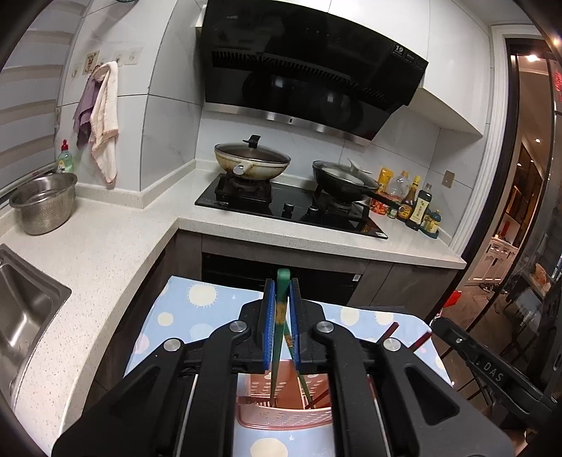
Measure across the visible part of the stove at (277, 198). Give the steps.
Real size ≈ 70.5 cm
Edge pixels: (207, 186), (369, 215)
Size in pixels = √((369 − 207)² + (215 − 186)²) = 165 px
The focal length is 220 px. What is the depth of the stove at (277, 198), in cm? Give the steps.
Depth = focal length × real size ÷ size in pixels = 220 × 70.5 ÷ 165 = 94.0 cm
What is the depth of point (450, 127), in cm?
91.8
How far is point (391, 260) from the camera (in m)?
0.731
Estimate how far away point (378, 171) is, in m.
1.178
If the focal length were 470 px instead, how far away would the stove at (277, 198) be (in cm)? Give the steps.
Depth = focal length × real size ÷ size in pixels = 470 × 70.5 ÷ 165 = 200.8 cm
